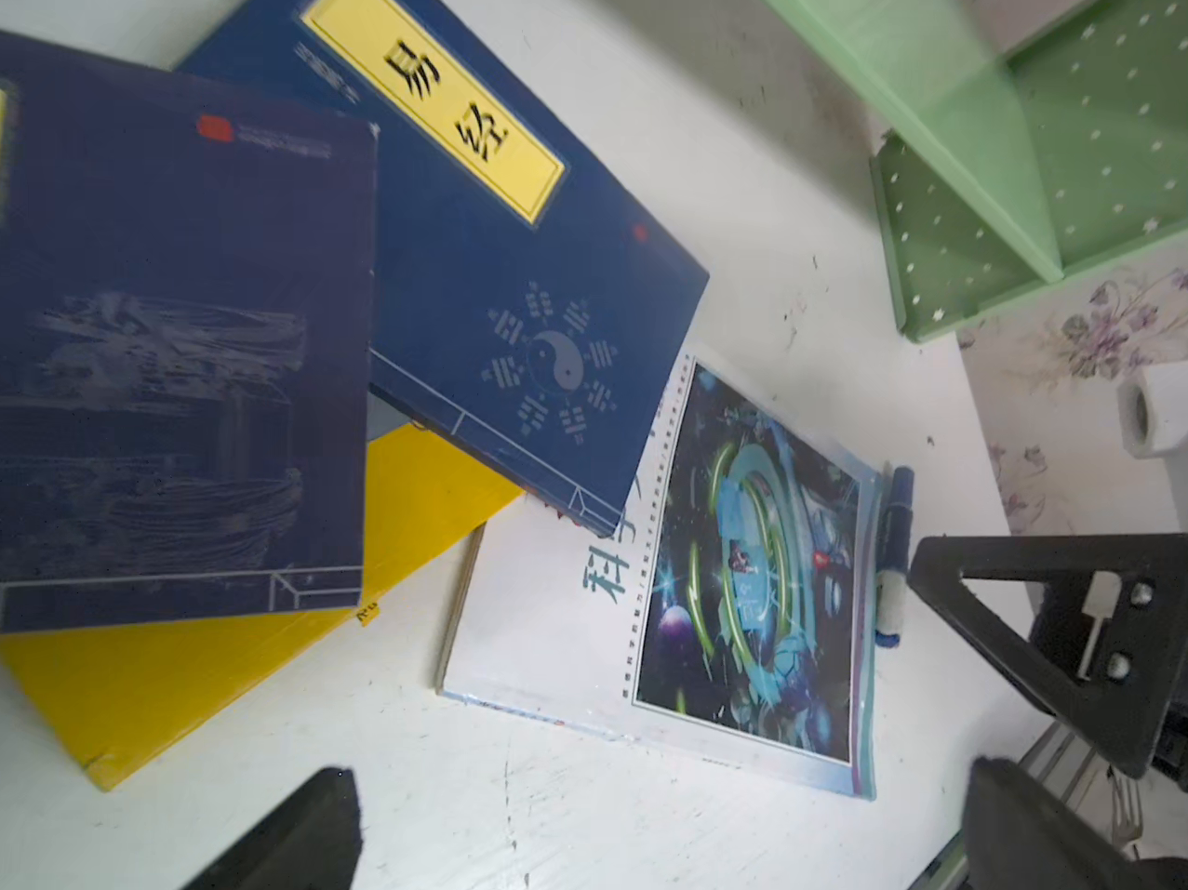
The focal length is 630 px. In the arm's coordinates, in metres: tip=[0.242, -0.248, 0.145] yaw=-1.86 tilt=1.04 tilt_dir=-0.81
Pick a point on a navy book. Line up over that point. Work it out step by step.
Navy book: pixel (81, 242)
Where the gripper would land: (364, 758)
Error right in the picture ≈ -0.094 m
Error up in the picture ≈ 0.110 m
Picture right, in the arm's axes = (cos(yaw), sin(yaw)) = (cos(-1.86), sin(-1.86)) = (-0.285, -0.958)
Picture up, in the arm's axes = (-sin(yaw), cos(yaw)) = (0.958, -0.285)
Move = error right × picture right + error up × picture up = -0.094 × (-0.285, -0.958) + 0.110 × (0.958, -0.285) = (0.132, 0.059) m
Goal = tip + move = (0.242, -0.248) + (0.132, 0.059) = (0.374, -0.189) m
Length of the move = √(0.132² + 0.059²) = 0.145 m
Already lined up (within 0.02 m)? 0.145 ≥ 0.02, so no
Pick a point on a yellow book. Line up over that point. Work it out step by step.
Yellow book: pixel (125, 687)
Where the gripper would land: (364, 758)
Error right in the picture ≈ -0.062 m
Error up in the picture ≈ 0.018 m
Picture right, in the arm's axes = (cos(yaw), sin(yaw)) = (cos(-1.86), sin(-1.86)) = (-0.285, -0.958)
Picture up, in the arm's axes = (-sin(yaw), cos(yaw)) = (0.958, -0.285)
Move = error right × picture right + error up × picture up = -0.062 × (-0.285, -0.958) + 0.018 × (0.958, -0.285) = (0.035, 0.054) m
Goal = tip + move = (0.242, -0.248) + (0.035, 0.054) = (0.277, -0.194) m
Length of the move = √(0.035² + 0.054²) = 0.064 m
Already lined up (within 0.02 m)? 0.064 ≥ 0.02, so no
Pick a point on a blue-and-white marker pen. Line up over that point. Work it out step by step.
Blue-and-white marker pen: pixel (894, 516)
Where the gripper would land: (364, 758)
Error right in the picture ≈ 0.328 m
Error up in the picture ≈ 0.129 m
Picture right, in the arm's axes = (cos(yaw), sin(yaw)) = (cos(-1.86), sin(-1.86)) = (-0.285, -0.958)
Picture up, in the arm's axes = (-sin(yaw), cos(yaw)) = (0.958, -0.285)
Move = error right × picture right + error up × picture up = 0.328 × (-0.285, -0.958) + 0.129 × (0.958, -0.285) = (0.030, -0.351) m
Goal = tip + move = (0.242, -0.248) + (0.030, -0.351) = (0.272, -0.599) m
Length of the move = √(0.030² + (-0.351)²) = 0.352 m
Already lined up (within 0.02 m)? 0.352 ≥ 0.02, so no
